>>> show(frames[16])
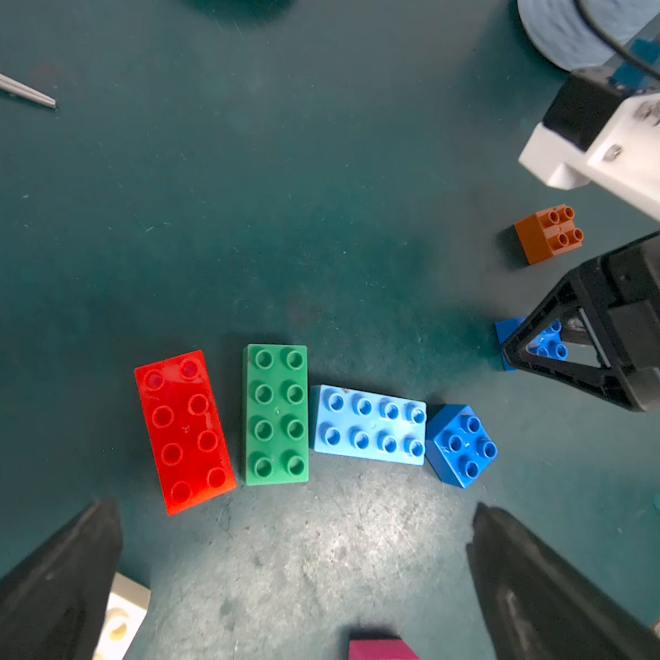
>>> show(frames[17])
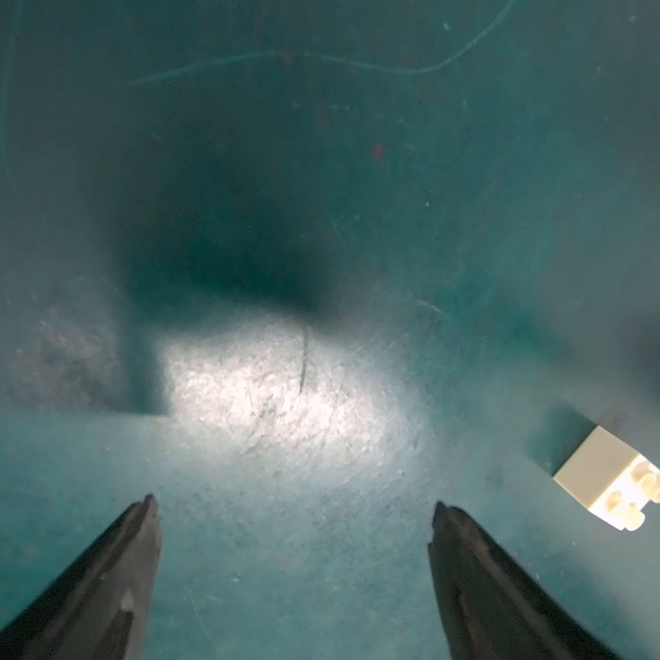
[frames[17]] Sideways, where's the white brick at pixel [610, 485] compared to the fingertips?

Right: 14.0 cm

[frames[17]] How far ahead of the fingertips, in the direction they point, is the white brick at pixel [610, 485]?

5.3 cm

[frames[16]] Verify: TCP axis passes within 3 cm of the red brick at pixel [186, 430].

No

